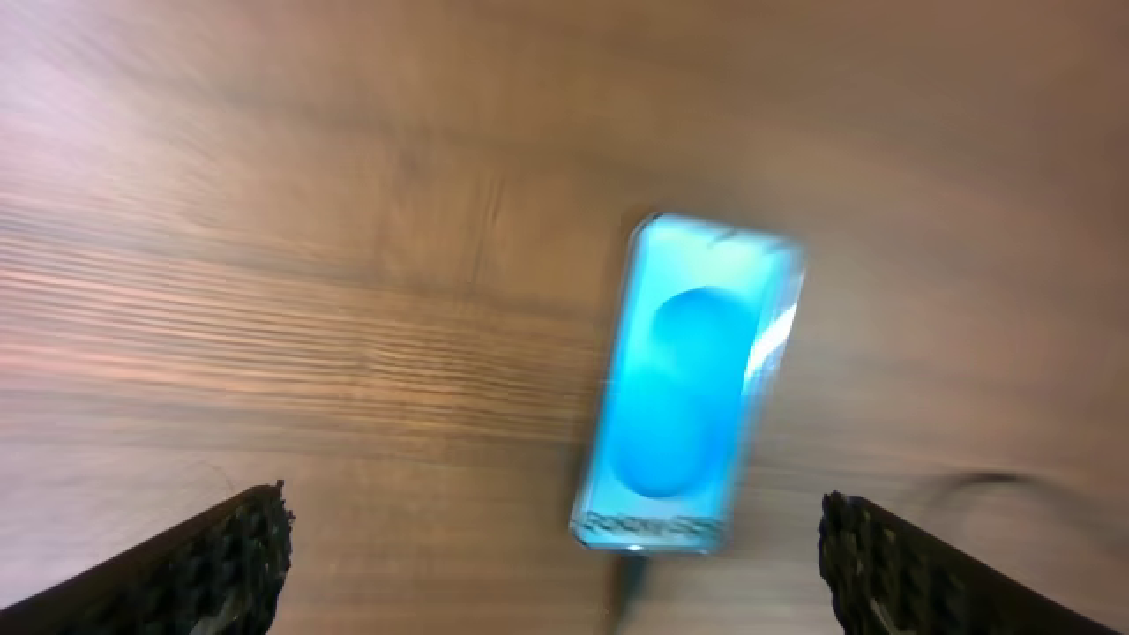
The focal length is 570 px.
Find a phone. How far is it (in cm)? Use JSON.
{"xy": [715, 274], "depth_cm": 23.5}
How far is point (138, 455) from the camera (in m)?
0.198
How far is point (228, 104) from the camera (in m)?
0.183
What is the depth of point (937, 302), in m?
0.279
